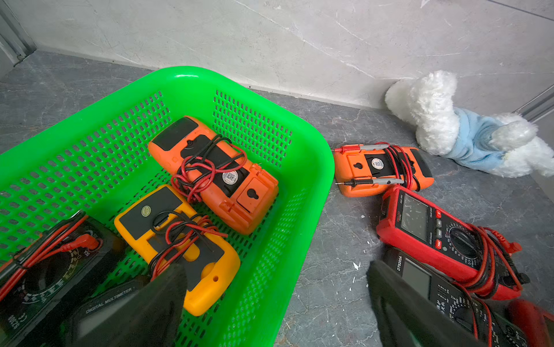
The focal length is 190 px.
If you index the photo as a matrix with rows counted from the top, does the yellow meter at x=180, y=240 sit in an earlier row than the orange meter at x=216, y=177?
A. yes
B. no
B. no
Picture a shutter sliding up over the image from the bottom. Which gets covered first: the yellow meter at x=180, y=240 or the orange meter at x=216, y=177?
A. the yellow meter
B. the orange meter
A. the yellow meter
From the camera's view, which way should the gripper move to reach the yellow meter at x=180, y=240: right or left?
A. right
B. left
B. left
